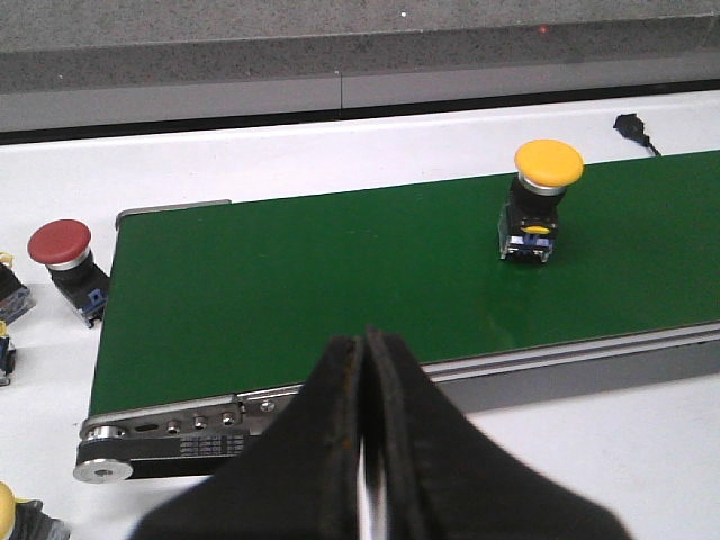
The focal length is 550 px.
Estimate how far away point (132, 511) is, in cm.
32.2
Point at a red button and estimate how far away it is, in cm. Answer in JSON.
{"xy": [61, 241], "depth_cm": 36.1}
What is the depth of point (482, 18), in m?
0.53
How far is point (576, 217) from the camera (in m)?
0.39
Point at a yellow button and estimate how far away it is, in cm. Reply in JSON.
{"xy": [548, 162], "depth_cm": 31.3}
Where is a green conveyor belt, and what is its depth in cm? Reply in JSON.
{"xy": [231, 295], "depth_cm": 34.2}
